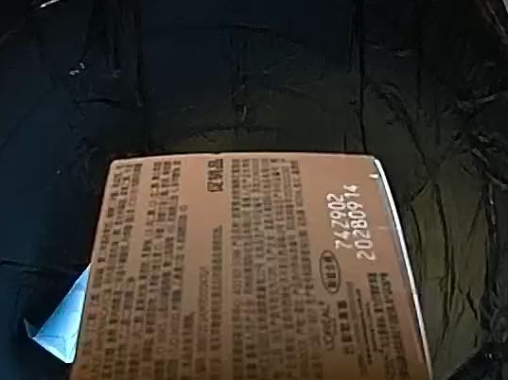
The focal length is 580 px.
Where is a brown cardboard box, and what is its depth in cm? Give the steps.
Location: (252, 296)
Opposite edges: (78, 327), (423, 323)
Apparent size = sqrt((423 - 78)^2 + (327 - 323)^2) = 345 px
Real size: about 5.4 cm
Distance from the camera = focal length * real size / apparent size = 580 * 5.4 / 345 = 9.1 cm
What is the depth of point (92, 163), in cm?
27.7
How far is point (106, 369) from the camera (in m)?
0.082
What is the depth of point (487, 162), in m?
0.152
